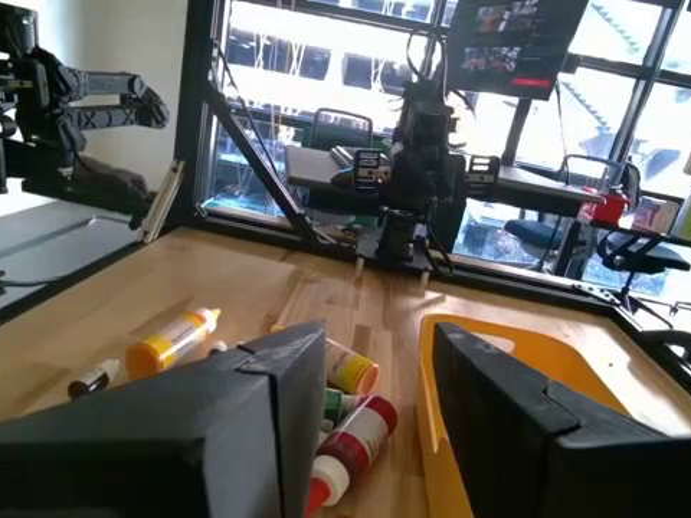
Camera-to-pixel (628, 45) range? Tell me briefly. Pixel (628, 45) appears at a camera distance of 10.8 feet.
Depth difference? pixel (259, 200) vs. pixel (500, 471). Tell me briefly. Seen from the camera, pixel (259, 200) lies further off than pixel (500, 471) by about 2.6 feet.
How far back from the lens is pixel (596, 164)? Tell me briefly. In this image, the depth of pixel (596, 164) is roughly 11.2 feet.
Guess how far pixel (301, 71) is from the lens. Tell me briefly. Measured from the camera, pixel (301, 71) is 10.8 feet away.
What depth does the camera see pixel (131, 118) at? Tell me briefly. Pixel (131, 118) appears at a camera distance of 2.5 feet.
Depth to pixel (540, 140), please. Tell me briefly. Pixel (540, 140) appears at a camera distance of 11.4 feet.
